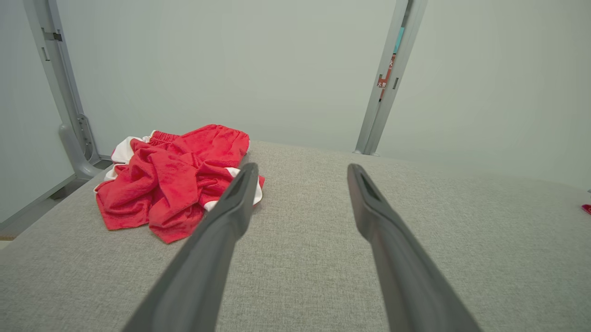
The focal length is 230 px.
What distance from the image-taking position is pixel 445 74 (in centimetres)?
66.8

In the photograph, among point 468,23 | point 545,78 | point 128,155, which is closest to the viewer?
point 128,155

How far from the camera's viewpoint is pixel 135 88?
28.70 inches

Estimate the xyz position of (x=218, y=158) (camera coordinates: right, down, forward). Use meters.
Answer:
(-0.108, 0.001, 0.316)

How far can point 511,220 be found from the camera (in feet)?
1.079

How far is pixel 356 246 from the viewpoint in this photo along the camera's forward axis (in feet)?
0.827

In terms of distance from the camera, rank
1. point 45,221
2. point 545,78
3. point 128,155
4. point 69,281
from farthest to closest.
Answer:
point 545,78 > point 128,155 > point 45,221 > point 69,281

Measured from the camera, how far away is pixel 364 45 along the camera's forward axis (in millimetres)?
642

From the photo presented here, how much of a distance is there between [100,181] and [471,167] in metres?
1.050

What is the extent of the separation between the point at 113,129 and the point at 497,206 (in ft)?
3.634

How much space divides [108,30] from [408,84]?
3.028ft

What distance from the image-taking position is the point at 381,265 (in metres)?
0.069

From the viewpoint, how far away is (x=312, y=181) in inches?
13.84

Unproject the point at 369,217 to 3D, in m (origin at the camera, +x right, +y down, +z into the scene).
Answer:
(0.026, 0.021, 0.079)

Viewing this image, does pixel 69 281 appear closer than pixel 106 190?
Yes

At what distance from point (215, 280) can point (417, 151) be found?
0.859m

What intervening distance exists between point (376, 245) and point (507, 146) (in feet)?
3.273

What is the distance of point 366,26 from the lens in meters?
0.620

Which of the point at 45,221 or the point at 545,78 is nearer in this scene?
the point at 45,221

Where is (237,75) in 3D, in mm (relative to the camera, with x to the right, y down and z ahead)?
(-179, -258, 696)

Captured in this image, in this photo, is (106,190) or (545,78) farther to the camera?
(545,78)

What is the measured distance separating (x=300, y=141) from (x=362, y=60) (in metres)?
0.320

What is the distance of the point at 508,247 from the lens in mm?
278
